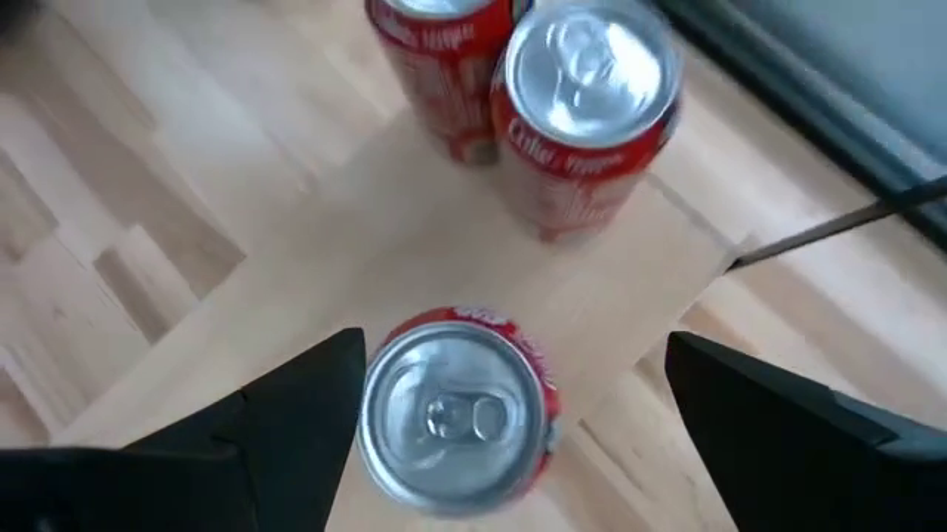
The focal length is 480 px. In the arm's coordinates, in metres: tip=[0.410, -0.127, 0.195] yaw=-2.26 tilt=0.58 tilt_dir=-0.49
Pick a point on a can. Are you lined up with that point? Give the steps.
Can: at (455, 417)
Where the gripper would land: (532, 351)
Offset right in the picture ≈ -0.021 m
Offset up in the picture ≈ -0.019 m
Picture right, in the arm's axes = (cos(yaw), sin(yaw)) = (cos(-2.26), sin(-2.26)) = (-0.636, -0.772)
Picture up, in the arm's axes = (-sin(yaw), cos(yaw)) = (0.772, -0.636)
Move = offset right · picture right + offset up · picture up = -0.021 · (-0.636, -0.772) + (-0.019) · (0.772, -0.636) = (-0.001, 0.028) m
New position = tip + move = (0.410, -0.127) + (-0.001, 0.028) = (0.409, -0.099) m
Distance to move = √((-0.001)² + 0.028²) = 0.028 m
Lined up (within 0.02 m)? 0.028 ≥ 0.02, so no
